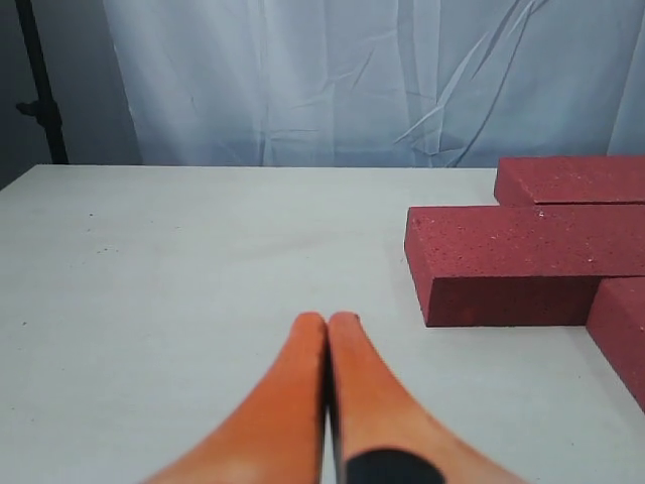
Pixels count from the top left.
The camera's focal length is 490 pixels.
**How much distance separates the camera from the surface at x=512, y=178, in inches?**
around 22.1 inches

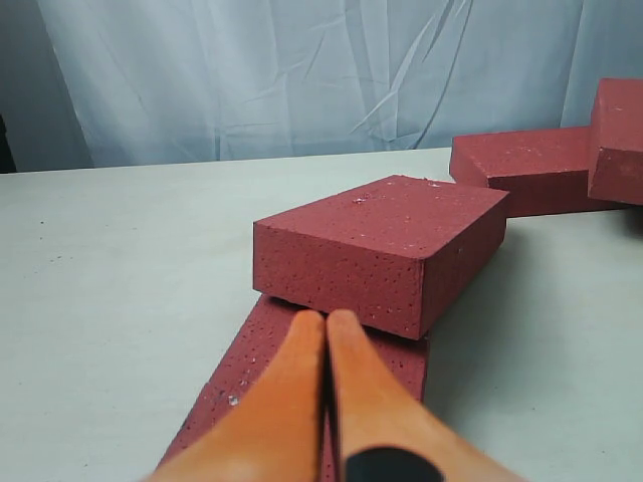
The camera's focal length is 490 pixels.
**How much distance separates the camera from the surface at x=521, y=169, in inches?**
around 20.4 inches

